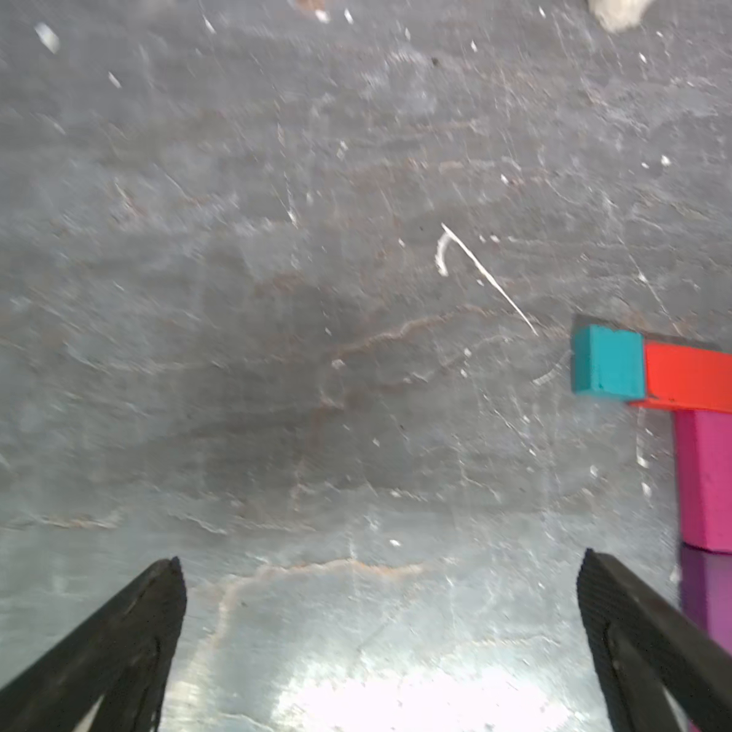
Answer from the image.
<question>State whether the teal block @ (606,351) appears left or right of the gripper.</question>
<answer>Right.</answer>
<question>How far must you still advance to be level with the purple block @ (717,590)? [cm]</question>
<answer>6.0 centimetres.</answer>
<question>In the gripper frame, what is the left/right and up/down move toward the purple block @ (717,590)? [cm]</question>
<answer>15.4 centimetres right and 8.8 centimetres down.</answer>
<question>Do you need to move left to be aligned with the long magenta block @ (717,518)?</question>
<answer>No.</answer>
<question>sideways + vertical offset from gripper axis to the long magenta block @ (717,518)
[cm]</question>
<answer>15.8 centimetres right and 6.5 centimetres down.</answer>
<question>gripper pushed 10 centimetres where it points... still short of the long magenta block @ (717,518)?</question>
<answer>No.</answer>
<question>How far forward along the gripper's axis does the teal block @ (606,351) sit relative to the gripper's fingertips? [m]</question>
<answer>0.116 metres.</answer>
